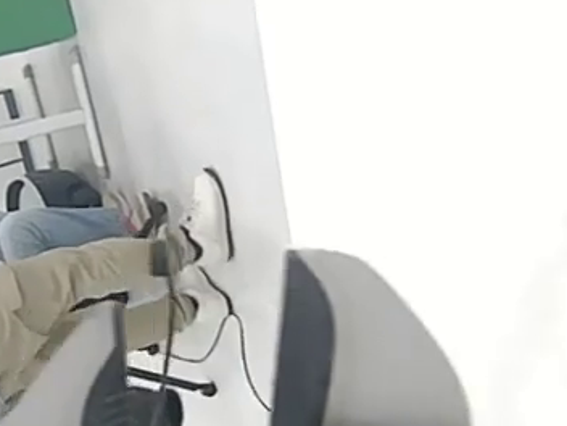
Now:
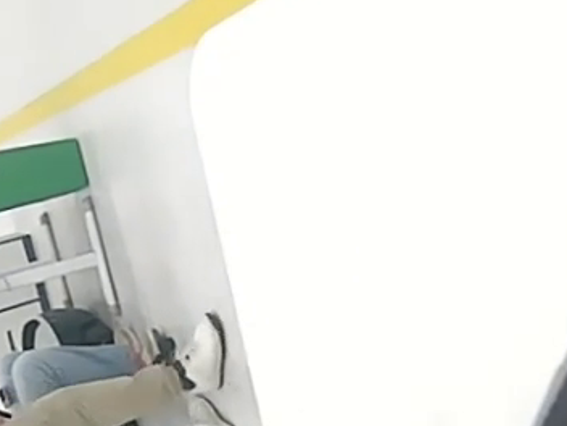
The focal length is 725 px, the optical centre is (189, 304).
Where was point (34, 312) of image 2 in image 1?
[18, 172]
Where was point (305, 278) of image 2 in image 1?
[364, 112]
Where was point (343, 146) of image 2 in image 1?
out of view
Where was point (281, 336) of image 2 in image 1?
[324, 183]
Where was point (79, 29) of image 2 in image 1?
out of view
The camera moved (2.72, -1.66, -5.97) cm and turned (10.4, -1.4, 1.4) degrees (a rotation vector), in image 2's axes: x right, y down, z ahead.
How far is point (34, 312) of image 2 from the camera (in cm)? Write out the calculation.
Match in image 1: (18, 172)
Lens distortion: small
Corrected for the turn = (18, 172) rotated by (-10.4, 1.4, -1.4) degrees = (38, 309)
Disparity in x = 38 − 34 = 4 px, too small to triangulate
Depth ≈ 363.4 cm
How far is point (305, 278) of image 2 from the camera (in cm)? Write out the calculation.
Match in image 1: (364, 112)
Lens distortion: small
Corrected for the turn = (364, 112) rotated by (-10.4, 1.4, -1.4) degrees = (374, 243)
Disparity in x = 374 − 305 = 69 px
Pixels from centre = 374 − 189 = 185 px
Depth = (focal length × move right − pixels from centre × move ahead) ÷ disparity = (725 × 2.72 − 185 × (-5.97)) ÷ 69 = (1972 − (-1104.45)) ÷ 69 = 3076.45 ÷ 69 = 44.6 cm
